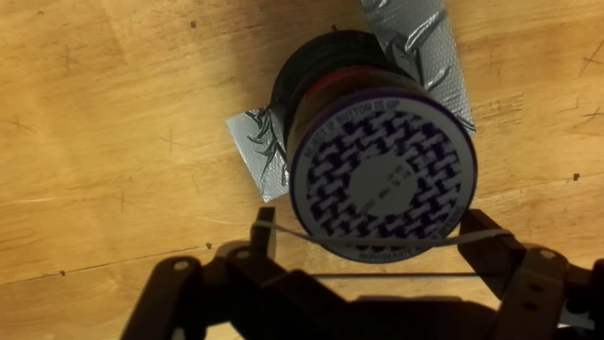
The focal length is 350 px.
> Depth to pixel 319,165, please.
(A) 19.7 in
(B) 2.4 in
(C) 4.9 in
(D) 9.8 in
(C) 4.9 in
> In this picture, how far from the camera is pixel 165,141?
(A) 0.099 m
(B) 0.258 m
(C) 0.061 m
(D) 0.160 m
(B) 0.258 m
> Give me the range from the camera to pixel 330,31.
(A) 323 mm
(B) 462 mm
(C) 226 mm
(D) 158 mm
(C) 226 mm
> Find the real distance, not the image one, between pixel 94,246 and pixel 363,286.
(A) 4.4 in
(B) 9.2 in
(B) 9.2 in
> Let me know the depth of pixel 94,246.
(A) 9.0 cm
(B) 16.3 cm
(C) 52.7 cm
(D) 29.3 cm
(D) 29.3 cm
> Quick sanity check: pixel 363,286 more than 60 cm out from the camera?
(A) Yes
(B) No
(B) No
